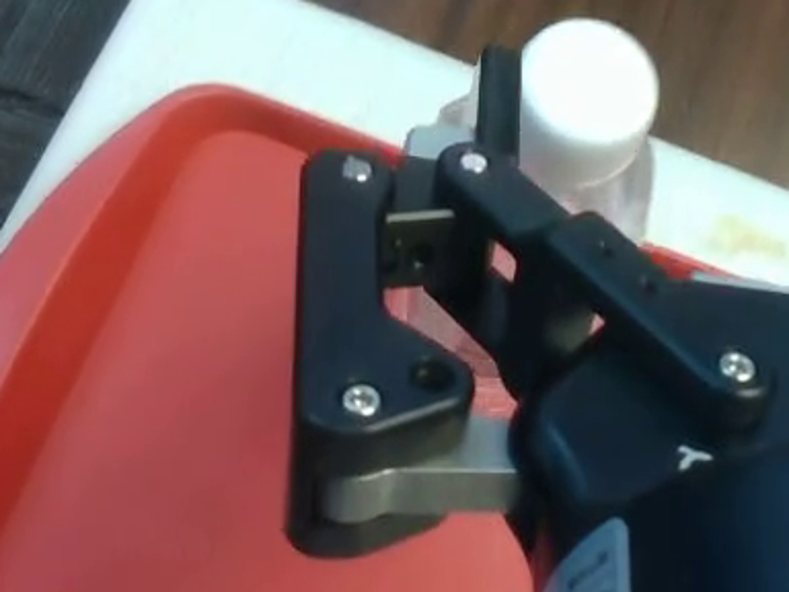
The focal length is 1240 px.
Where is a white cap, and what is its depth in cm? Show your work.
Location: (586, 72)
Endpoints: (589, 19), (589, 183)
Span in the image = 183 - 19 = 164 px
Physical span ≈ 3.6 cm
Distance from the camera = focal length × physical span / span in the image = 1240 × 3.6 / 164 = 27.2 cm
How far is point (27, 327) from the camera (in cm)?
42.8
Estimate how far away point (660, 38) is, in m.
0.58
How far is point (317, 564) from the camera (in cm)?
44.5
